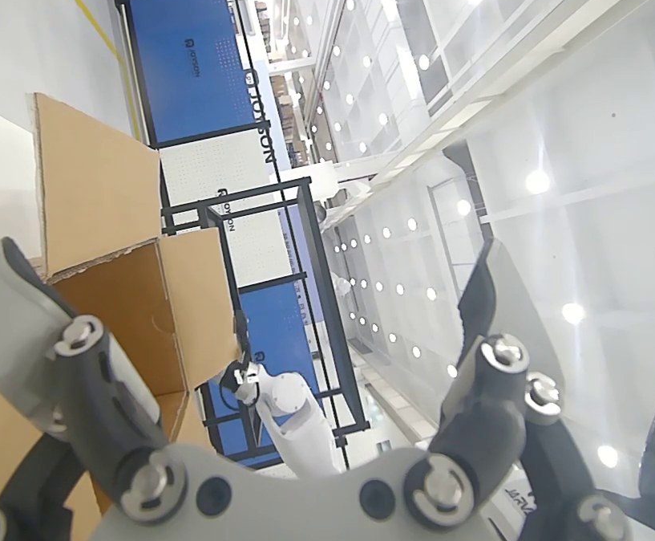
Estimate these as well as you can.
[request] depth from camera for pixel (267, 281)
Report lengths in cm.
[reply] Pixel (267, 281) sits about 325.4 cm away.
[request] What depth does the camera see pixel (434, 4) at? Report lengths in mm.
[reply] The depth is 4602 mm.
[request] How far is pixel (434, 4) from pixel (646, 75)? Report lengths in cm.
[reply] approx 250.2 cm
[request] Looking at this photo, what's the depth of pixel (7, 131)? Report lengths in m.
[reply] Somewhere near 0.442 m.
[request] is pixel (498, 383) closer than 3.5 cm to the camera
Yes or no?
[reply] No.
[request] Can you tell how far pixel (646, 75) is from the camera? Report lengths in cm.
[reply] Pixel (646, 75) sits about 372.5 cm away.
